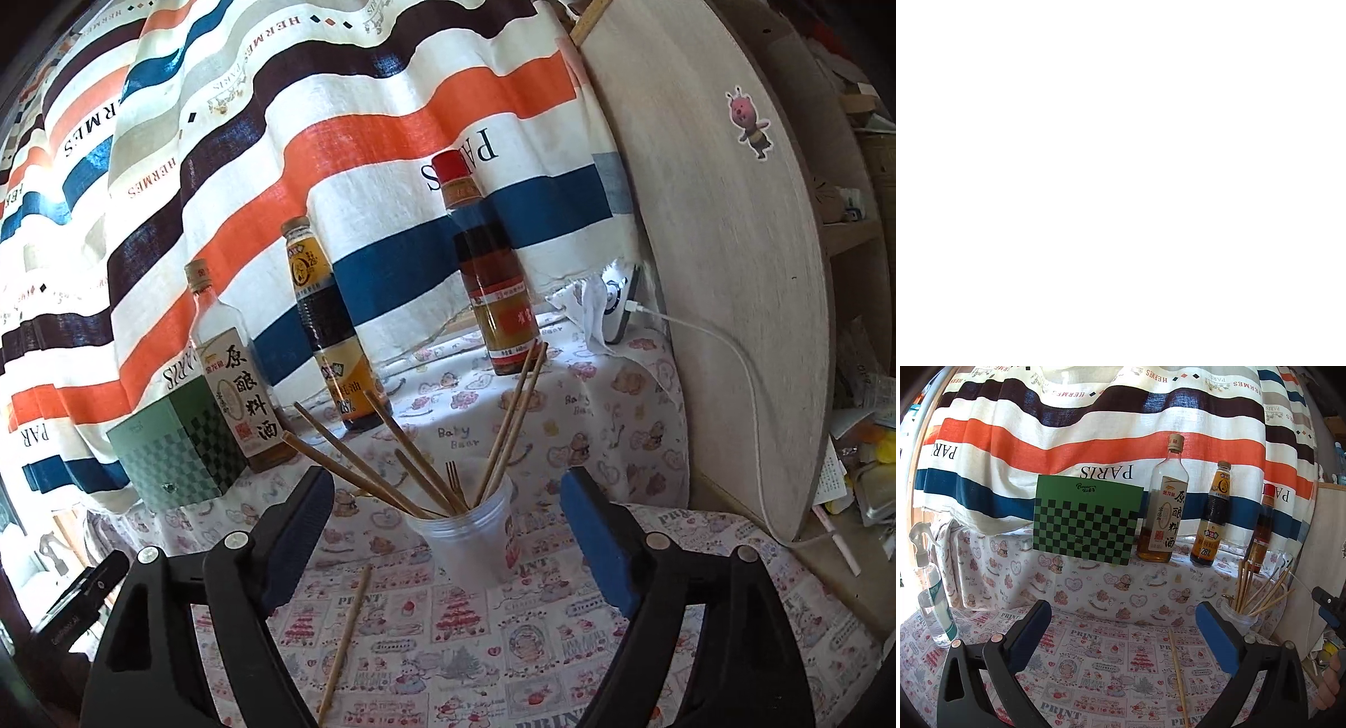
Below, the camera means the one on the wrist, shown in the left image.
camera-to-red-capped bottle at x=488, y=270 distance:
34.0 centimetres
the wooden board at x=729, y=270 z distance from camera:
19.1 centimetres
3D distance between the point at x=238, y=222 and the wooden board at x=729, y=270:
48.7 centimetres
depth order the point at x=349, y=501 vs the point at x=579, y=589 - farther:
The point at x=349, y=501
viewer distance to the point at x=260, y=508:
34.3 centimetres
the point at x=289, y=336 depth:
37.3 centimetres
